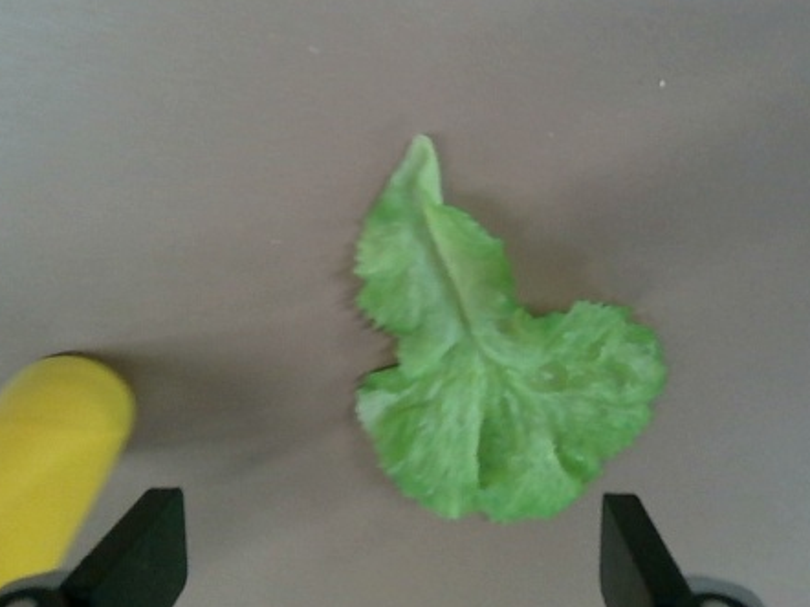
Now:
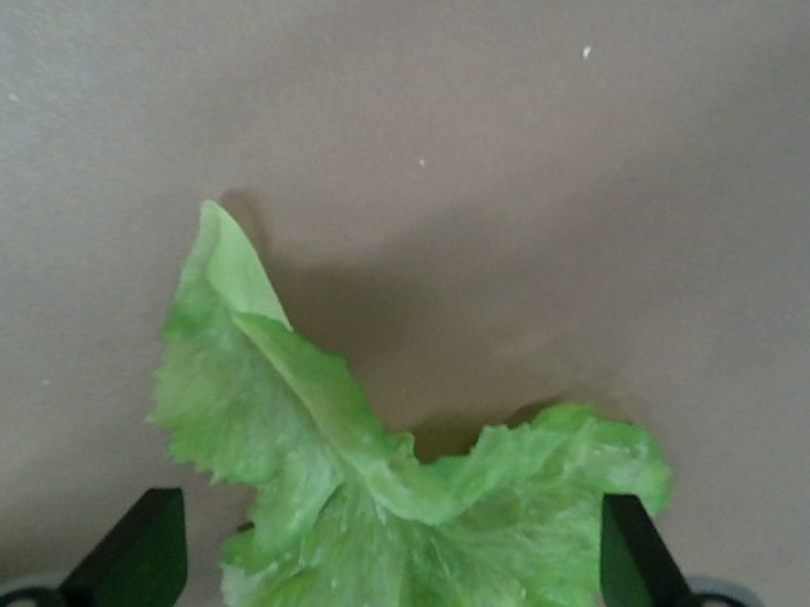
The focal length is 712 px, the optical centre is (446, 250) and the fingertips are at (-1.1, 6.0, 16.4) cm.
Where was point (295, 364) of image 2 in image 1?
[466, 244]
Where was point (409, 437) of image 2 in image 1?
[520, 307]
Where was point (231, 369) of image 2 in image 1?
[406, 250]
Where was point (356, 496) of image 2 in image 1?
[463, 353]
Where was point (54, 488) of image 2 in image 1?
[258, 320]
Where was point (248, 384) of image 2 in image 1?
[415, 261]
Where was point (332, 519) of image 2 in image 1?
[446, 367]
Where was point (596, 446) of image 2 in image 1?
[623, 342]
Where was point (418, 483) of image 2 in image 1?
[524, 334]
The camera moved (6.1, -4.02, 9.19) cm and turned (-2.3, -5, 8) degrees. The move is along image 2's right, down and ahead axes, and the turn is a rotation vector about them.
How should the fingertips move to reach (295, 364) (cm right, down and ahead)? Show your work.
Same point in image 1: (466, 244)
Lens distortion: small
With the camera's turn undone = (466, 244) rotated by (2.3, 5, -8) degrees = (525, 208)
Shift in x = 525 - 295 = 230 px
Pixels from centre = 525 - 446 = 79 px
Depth = (focal length · move right - pixels from centre · move ahead) / shift = (712 · 6.1 - 79 · 9.19) / 230 = (4343.2 - 726.01) / 230 = 3617.19 / 230 = 15.7 cm
Right of the camera = (x - centre x) · depth / focal length = (295 - 446) · 15.7 / 712 = -3.3 cm
Down from the camera = (y - centre y) · depth / focal length = (364 - 250) · 15.7 / 712 = 2.5 cm
From the fingertips = (right, down, depth) - fingertips = (-3.3, 2.5, 15.7) - (-1.1, 6.0, 16.4) = (-2.2, -3.5, -0.7) cm
Between the fingers? no
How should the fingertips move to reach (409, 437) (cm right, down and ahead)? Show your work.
Same point in image 1: (520, 307)
Lens distortion: small
With the camera's turn undone = (520, 307) rotated by (2.3, 5, -8) degrees = (588, 264)
Shift in x = 588 - 409 = 179 px
Pixels from centre = 588 - 446 = 142 px
Depth = (focal length · move right - pixels from centre · move ahead) / shift = (712 · 6.1 - 142 · 9.19) / 179 = (4343.2 - 1304.98) / 179 = 3038.22 / 179 = 17.0 cm
Right of the camera = (x - centre x) · depth / focal length = (409 - 446) · 17.0 / 712 = -0.9 cm
Down from the camera = (y - centre y) · depth / focal length = (437 - 250) · 17.0 / 712 = 4.5 cm
From the fingertips = (right, down, depth) - fingertips = (-0.9, 4.5, 17.0) - (-1.1, 6.0, 16.4) = (0.2, -1.5, 0.6) cm
Between the fingers? maybe
